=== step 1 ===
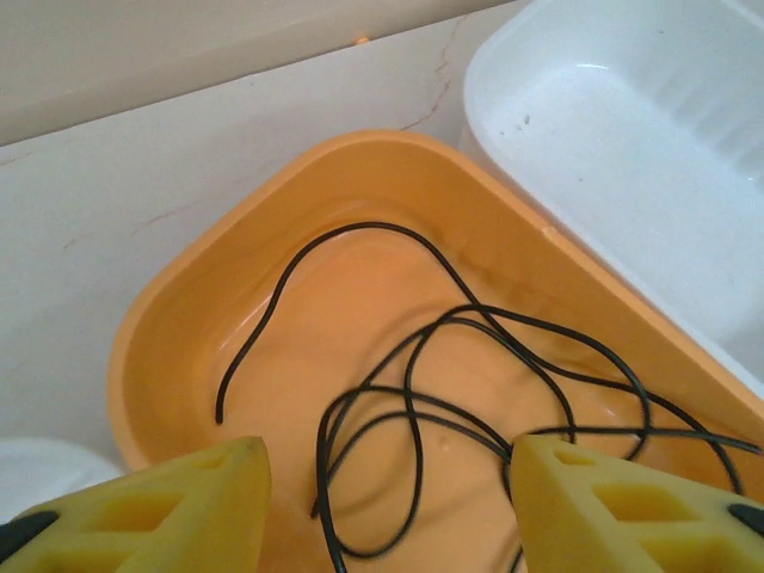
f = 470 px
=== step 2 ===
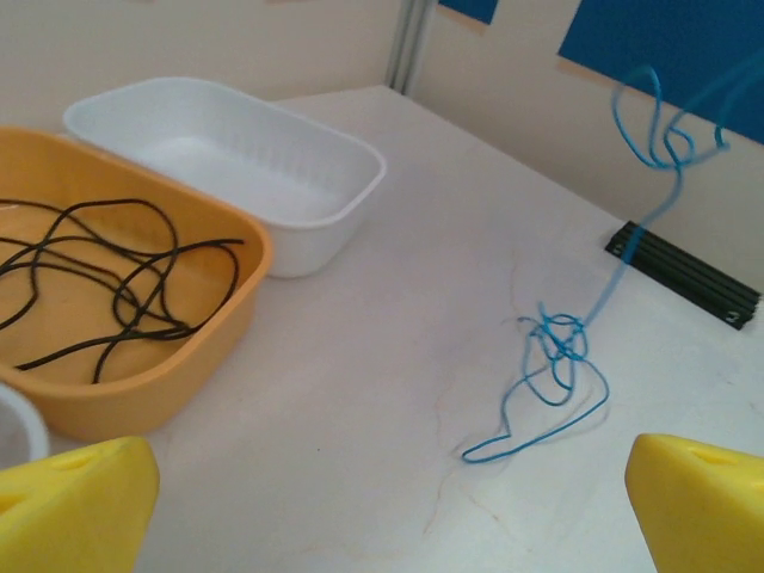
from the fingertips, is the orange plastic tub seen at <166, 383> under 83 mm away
Nope

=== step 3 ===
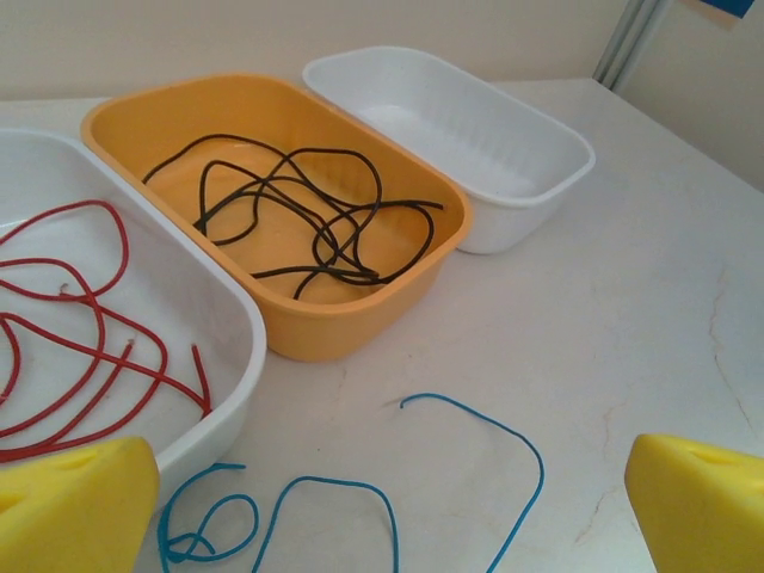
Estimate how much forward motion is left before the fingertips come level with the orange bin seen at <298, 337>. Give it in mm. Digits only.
140

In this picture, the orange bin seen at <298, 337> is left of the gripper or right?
left

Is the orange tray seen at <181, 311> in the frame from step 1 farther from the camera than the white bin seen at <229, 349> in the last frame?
Nope

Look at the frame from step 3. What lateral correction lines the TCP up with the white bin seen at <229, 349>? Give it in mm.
left 84

